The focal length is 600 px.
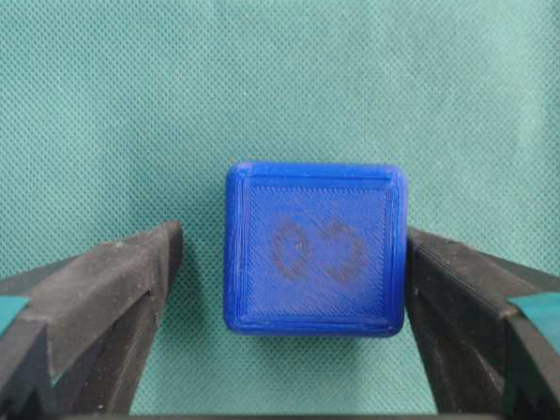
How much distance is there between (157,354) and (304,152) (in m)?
0.070

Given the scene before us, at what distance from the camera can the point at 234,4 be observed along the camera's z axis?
166mm

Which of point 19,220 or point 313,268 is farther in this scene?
point 19,220

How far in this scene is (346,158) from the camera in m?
0.167

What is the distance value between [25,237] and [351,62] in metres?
0.103

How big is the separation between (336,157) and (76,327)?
9.3 centimetres

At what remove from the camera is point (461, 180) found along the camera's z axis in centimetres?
16.8

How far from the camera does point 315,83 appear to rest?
0.548ft

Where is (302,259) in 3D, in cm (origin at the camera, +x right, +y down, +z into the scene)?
(0.5, 1.1, 13.4)

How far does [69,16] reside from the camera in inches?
6.52

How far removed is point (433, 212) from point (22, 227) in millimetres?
115

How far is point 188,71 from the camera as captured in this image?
0.166m

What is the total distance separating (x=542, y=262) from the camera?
16.9 cm

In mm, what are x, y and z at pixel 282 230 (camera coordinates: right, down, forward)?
(1, 5, 134)

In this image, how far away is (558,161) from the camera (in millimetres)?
169

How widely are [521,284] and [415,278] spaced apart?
0.033 meters

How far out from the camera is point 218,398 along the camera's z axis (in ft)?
0.548

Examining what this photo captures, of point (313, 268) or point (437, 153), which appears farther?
point (437, 153)

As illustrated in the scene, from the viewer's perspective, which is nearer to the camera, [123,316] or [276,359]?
[123,316]

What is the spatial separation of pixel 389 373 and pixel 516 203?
0.060 meters

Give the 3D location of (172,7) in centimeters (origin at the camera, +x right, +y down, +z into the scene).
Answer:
(-3.0, -5.7, 16.6)
